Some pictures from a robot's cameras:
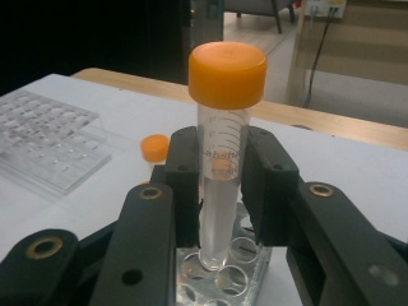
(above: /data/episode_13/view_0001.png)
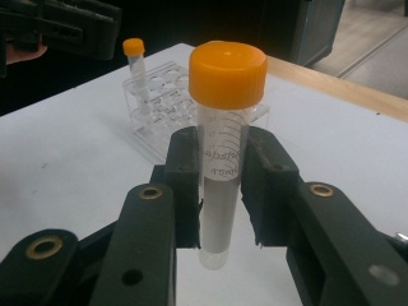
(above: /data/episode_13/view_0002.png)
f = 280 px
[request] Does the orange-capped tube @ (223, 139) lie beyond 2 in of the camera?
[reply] yes
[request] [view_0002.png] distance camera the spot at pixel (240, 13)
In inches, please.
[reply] 51.3
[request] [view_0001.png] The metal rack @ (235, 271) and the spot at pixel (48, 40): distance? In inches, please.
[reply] 44.3
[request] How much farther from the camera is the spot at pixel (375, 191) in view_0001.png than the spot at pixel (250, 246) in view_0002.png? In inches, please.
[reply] 3.1
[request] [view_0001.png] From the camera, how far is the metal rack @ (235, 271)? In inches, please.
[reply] 6.9
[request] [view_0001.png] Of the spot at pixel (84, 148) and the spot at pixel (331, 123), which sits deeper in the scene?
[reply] spot at pixel (331, 123)
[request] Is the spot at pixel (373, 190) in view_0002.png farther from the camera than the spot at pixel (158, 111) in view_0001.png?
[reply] no
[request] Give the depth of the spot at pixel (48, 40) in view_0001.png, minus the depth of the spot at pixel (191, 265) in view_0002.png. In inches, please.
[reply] 30.1
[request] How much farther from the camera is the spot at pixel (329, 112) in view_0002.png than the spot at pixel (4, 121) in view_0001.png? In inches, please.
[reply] 2.4
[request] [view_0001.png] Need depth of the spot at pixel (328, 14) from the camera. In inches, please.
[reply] 52.1
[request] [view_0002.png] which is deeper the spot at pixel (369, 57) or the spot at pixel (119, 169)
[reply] spot at pixel (369, 57)
